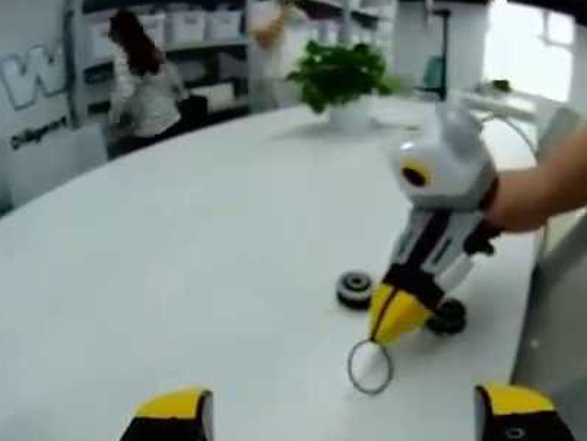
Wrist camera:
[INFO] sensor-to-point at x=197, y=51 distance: 2.41 metres
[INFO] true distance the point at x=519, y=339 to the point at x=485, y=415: 0.22 metres
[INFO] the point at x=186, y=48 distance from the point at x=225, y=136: 1.51 metres
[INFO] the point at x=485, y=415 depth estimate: 0.07 metres
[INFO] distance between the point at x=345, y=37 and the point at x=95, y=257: 3.69 metres
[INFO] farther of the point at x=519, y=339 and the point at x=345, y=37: the point at x=345, y=37
